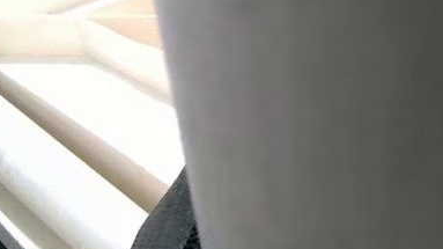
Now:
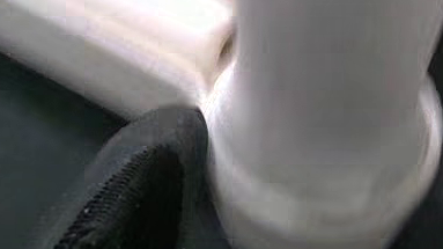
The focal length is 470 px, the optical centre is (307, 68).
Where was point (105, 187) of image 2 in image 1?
on the gripper
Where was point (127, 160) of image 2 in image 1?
on the gripper
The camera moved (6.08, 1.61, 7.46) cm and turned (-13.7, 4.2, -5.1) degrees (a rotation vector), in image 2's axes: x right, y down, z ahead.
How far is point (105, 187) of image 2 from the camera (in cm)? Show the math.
Match in image 1: it moves with the camera, so can't triangulate
Depth by eye ≈ 6.6 cm
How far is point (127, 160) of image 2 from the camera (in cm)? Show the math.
Match in image 1: it moves with the camera, so can't triangulate
Depth by eye ≈ 7.1 cm
